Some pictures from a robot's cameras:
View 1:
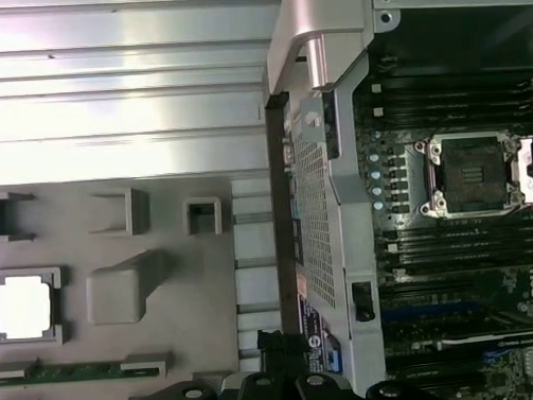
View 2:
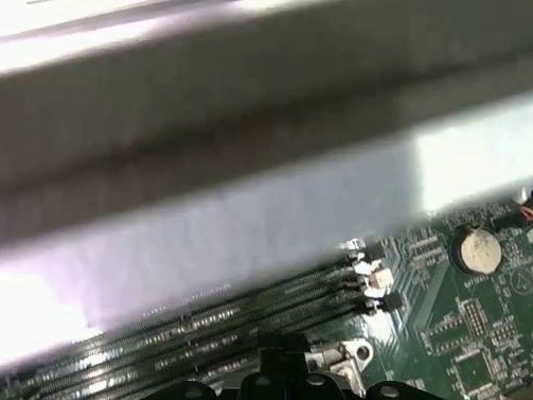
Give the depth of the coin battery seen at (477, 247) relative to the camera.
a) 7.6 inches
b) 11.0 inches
a
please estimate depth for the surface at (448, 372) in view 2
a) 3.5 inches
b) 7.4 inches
b
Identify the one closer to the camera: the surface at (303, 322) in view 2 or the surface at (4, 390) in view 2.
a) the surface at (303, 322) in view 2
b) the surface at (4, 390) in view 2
b
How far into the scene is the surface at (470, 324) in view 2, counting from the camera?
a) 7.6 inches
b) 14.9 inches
a
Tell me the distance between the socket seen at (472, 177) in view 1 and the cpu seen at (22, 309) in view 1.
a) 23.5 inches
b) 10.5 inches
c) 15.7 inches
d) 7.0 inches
c
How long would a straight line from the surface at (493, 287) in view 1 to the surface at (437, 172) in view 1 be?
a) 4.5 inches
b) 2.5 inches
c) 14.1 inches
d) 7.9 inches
a
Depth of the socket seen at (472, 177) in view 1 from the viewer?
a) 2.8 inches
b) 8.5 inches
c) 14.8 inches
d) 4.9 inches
c
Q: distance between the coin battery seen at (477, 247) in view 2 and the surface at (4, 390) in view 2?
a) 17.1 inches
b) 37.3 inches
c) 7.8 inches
c
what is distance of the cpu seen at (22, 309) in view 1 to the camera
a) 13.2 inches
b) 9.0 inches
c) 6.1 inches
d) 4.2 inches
a
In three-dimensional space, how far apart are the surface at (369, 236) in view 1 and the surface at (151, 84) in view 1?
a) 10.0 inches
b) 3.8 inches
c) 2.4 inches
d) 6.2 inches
a
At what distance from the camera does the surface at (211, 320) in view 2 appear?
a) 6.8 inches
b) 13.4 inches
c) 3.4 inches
a
